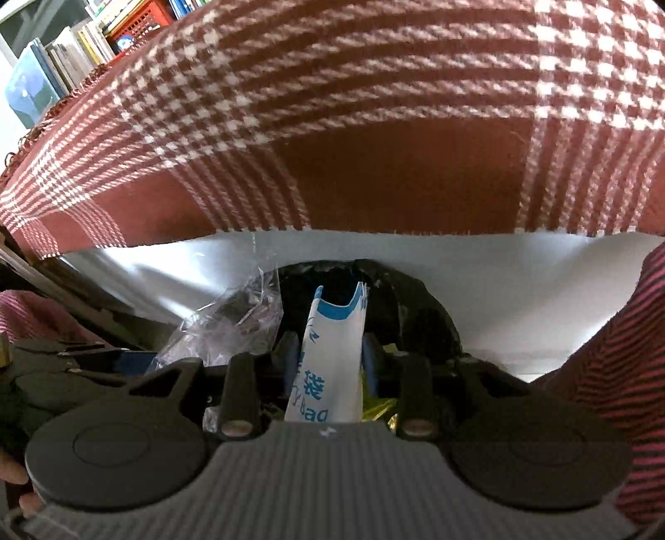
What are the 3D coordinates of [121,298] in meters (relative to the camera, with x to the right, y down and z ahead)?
(-0.640, 0.102, 0.799)

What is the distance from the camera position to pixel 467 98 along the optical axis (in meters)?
0.09

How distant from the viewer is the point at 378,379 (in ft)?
0.29

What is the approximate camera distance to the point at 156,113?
5.10 inches

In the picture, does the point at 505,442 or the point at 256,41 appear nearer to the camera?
the point at 505,442

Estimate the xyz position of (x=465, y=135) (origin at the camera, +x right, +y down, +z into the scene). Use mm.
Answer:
(52, -50, 103)

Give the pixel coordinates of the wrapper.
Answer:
[232,324]

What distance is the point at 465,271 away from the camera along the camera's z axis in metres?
0.25

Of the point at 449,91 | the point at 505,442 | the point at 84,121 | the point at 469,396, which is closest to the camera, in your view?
the point at 505,442

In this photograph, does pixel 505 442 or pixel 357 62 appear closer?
pixel 505 442

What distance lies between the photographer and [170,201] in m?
0.20

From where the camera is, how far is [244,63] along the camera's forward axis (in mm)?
99

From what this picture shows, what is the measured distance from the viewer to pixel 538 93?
0.08m

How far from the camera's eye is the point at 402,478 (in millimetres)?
42

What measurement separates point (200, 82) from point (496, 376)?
15.6cm

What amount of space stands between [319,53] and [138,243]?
0.26 metres

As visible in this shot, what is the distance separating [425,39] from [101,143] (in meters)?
0.20

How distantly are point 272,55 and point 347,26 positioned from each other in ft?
0.10
